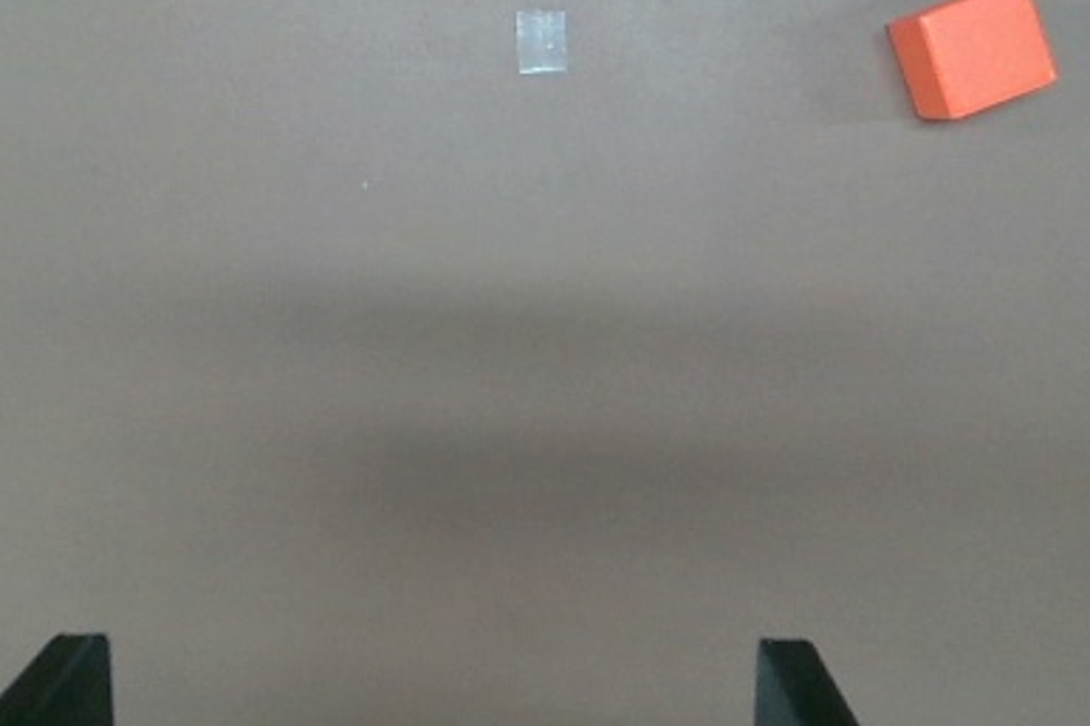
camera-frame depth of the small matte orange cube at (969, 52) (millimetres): 482
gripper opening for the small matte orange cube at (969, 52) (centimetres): 6.1
